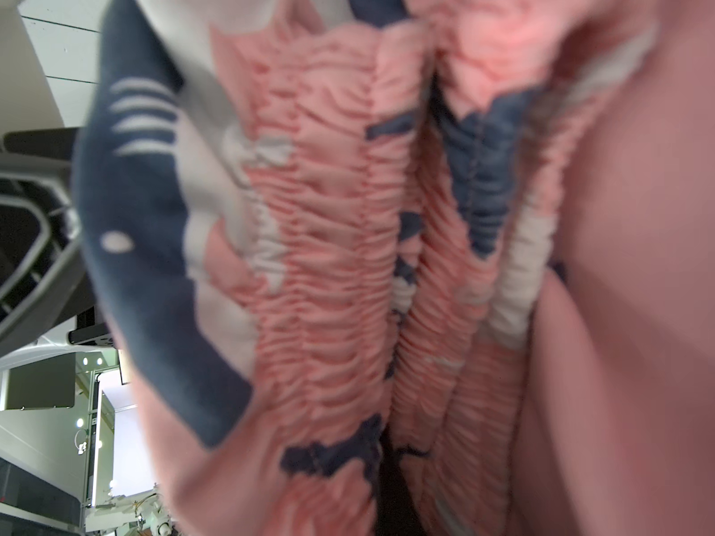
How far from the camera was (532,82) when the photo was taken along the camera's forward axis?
0.153 feet

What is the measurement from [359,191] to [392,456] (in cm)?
6.3

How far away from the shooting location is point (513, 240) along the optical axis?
0.199 ft

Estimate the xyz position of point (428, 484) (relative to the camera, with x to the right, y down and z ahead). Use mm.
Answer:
(19, 55, 82)

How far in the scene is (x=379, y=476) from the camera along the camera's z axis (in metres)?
0.069

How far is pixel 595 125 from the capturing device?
49 millimetres

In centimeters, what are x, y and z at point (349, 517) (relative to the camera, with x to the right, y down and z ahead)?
(-0.2, 4.9, 6.3)

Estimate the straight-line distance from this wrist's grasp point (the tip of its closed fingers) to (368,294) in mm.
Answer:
57

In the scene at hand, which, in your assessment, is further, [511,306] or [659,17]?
[511,306]

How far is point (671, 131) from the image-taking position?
0.144ft

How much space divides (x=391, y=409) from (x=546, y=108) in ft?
0.225

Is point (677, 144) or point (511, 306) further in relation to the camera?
point (511, 306)

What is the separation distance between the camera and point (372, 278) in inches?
2.39

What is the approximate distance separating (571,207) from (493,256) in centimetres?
1.5

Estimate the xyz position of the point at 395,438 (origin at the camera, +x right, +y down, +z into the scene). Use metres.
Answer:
(0.010, 0.043, 0.081)

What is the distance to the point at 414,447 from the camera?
0.263 ft

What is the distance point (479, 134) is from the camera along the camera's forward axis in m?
0.051

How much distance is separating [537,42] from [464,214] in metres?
0.026

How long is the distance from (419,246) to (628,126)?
0.037m

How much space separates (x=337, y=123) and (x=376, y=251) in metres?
0.023

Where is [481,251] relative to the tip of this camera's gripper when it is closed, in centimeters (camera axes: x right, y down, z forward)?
(2.4, -5.4, -3.6)

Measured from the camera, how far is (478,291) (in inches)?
2.43
